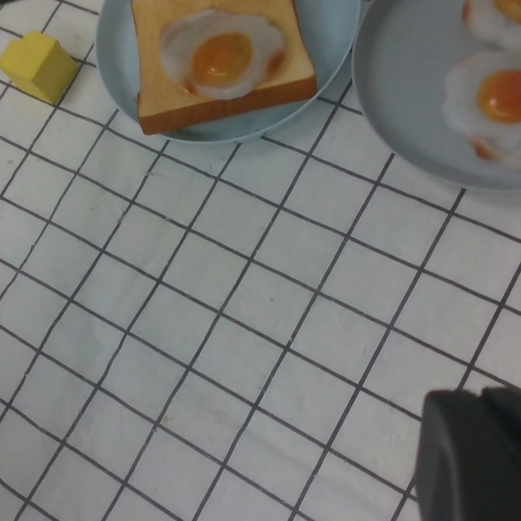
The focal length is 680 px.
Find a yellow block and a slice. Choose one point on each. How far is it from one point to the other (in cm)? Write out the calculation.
Yellow block: at (35, 62), depth ≈ 48.9 cm
Slice: at (173, 108), depth ≈ 44.4 cm
Gap in the image plane ≈ 10.9 cm
Depth gap = 48.9 - 44.4 = 4.5 cm
Distance = √(gap in the image plane² + depth gap²) = √(10.9² + 4.5²) = 11.8 cm
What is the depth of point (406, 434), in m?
0.387
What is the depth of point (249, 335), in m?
0.426
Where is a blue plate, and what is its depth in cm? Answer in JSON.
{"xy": [326, 22], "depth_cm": 47.2}
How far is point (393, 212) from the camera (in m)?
0.425
